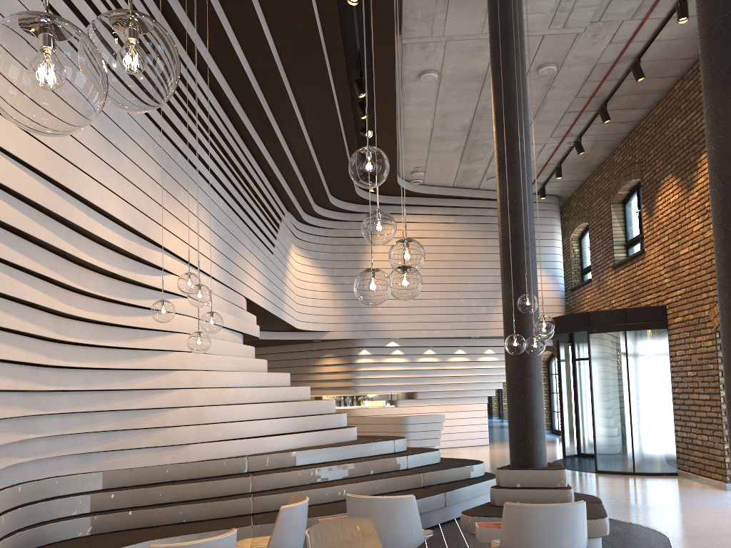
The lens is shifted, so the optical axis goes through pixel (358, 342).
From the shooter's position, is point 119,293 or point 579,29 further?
point 579,29

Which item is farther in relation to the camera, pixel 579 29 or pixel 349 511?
pixel 579 29

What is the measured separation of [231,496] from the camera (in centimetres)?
618

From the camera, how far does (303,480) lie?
6683mm

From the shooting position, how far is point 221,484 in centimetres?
612

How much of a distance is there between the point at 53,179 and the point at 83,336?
148cm

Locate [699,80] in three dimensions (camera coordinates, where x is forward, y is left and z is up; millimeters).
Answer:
(9031, -4894, 3758)

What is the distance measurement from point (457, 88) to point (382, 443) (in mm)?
5648

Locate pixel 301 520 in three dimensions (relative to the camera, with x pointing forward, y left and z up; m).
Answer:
(4.55, 0.41, -1.29)

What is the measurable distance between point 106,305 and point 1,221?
1.71 metres

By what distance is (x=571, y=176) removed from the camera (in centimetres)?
1404

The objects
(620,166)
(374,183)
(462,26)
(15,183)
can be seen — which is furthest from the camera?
(620,166)

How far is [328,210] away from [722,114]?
39.9 ft

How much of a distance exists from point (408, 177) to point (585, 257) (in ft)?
16.6

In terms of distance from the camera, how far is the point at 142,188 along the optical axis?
517 centimetres

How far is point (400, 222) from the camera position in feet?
48.0

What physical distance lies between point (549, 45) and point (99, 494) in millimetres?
7869

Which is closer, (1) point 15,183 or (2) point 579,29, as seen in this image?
(1) point 15,183

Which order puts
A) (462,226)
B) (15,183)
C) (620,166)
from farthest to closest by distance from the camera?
1. (462,226)
2. (620,166)
3. (15,183)

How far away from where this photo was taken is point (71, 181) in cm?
401

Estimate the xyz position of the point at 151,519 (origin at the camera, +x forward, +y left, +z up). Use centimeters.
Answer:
(566, 186, -160)

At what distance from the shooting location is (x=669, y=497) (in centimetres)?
831

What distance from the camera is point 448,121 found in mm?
10923
